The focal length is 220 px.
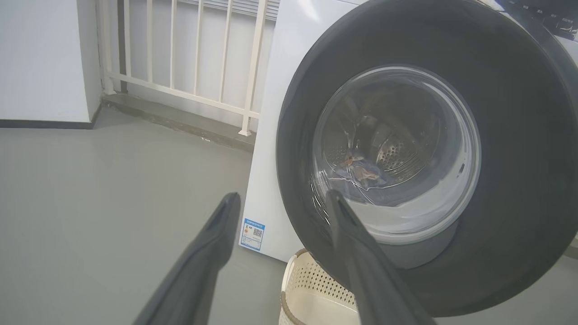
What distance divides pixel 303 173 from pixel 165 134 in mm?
1177

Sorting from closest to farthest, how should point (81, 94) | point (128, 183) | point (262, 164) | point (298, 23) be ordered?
point (298, 23) → point (262, 164) → point (128, 183) → point (81, 94)

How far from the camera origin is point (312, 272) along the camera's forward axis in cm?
58.1

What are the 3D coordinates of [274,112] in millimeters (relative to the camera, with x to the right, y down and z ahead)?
(-32, -105, 498)

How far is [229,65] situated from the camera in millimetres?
1216

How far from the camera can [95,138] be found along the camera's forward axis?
1.13 meters

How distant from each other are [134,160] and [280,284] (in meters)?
0.89

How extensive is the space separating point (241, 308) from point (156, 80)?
141.3 cm

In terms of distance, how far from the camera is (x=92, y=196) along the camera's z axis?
0.74 metres

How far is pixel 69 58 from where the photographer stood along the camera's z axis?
3.435ft

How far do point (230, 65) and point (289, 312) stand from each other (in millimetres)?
1192

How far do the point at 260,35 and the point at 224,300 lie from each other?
1106 mm

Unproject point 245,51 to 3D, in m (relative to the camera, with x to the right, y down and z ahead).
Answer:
(-0.236, -0.582, 1.173)

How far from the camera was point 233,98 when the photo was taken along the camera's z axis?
4.245ft

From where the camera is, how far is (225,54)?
1.16 metres

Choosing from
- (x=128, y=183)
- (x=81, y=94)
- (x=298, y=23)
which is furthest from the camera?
(x=81, y=94)

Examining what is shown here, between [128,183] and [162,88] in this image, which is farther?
[162,88]

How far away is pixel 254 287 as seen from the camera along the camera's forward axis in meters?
0.57

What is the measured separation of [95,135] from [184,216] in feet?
2.83

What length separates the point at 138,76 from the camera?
1387 millimetres

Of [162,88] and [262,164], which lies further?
[162,88]

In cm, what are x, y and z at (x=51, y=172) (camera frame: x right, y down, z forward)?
(-93.9, 5.4, 81.3)

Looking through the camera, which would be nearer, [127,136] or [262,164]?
[262,164]
